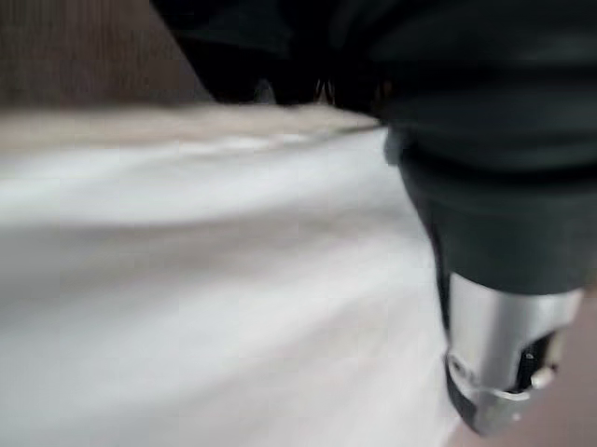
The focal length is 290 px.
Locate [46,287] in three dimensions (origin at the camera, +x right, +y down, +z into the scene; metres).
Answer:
(-0.101, 0.018, 0.113)

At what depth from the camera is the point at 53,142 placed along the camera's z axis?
119 mm

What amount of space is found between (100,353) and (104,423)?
28 mm

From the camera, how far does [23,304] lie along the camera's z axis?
0.367 feet

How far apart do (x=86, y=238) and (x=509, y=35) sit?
177 mm

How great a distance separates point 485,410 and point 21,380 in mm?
257

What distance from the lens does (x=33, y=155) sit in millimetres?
115

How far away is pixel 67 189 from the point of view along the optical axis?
4.68 inches

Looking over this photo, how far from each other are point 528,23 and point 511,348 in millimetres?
169

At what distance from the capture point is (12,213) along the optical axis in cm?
11.1

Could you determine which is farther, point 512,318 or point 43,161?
point 512,318

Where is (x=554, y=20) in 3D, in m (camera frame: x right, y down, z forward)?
(0.081, -0.072, 0.093)

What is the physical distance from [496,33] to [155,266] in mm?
161

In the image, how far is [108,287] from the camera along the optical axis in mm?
122

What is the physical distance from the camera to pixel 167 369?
0.13m

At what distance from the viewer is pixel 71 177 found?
120 millimetres

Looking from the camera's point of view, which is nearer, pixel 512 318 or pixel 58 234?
pixel 58 234

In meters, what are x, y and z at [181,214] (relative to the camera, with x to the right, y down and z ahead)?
(-0.057, -0.012, 0.135)

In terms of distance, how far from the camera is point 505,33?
102 millimetres
